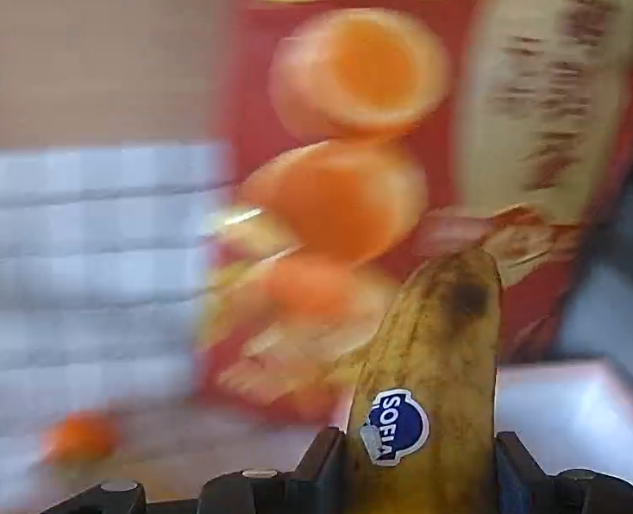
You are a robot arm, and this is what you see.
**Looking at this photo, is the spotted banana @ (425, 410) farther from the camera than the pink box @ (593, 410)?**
No.

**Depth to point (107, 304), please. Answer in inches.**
16.1

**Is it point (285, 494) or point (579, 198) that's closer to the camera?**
point (285, 494)

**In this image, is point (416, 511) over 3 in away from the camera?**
Yes.

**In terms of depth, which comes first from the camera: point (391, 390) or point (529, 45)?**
point (391, 390)

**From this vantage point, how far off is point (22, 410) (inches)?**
13.7

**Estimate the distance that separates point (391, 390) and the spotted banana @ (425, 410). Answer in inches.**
0.4

